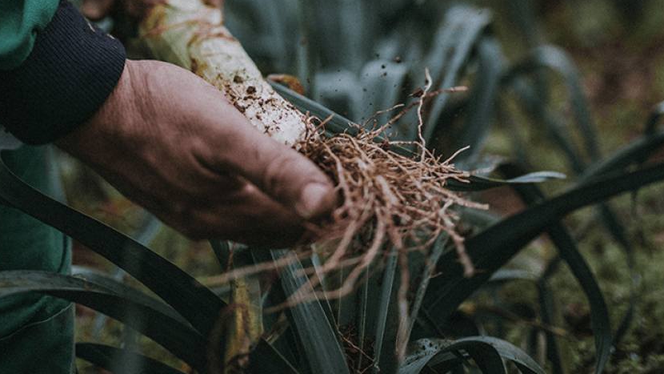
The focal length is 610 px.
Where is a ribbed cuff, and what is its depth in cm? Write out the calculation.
Pixel: (56, 80)
Endpoints: (5, 126), (107, 34)
Size in pixels = √((107 − 5)² + (126 − 34)²) = 137 px
Physical size ≈ 8.4 cm
Depth = focal length × physical size / size in pixels = 610 × 8.4 / 137 = 37.4 cm
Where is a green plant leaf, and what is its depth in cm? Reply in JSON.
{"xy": [86, 232], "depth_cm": 39.9}
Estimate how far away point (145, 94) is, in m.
0.375
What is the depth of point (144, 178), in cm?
37.4
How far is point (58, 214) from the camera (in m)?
0.399
